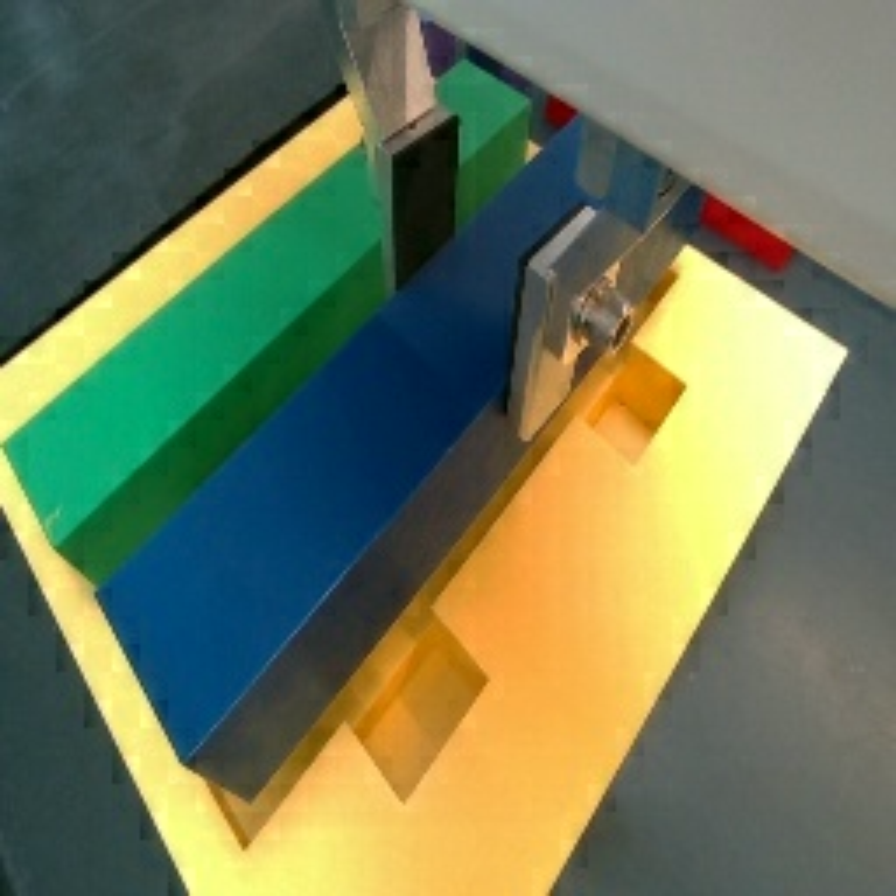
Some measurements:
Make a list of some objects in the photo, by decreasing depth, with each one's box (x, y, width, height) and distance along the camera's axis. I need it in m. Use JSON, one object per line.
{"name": "red block", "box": [546, 94, 32, 36], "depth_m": 0.333}
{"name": "red block", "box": [704, 196, 90, 74], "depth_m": 0.276}
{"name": "green rectangular block", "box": [7, 63, 521, 521], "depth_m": 0.153}

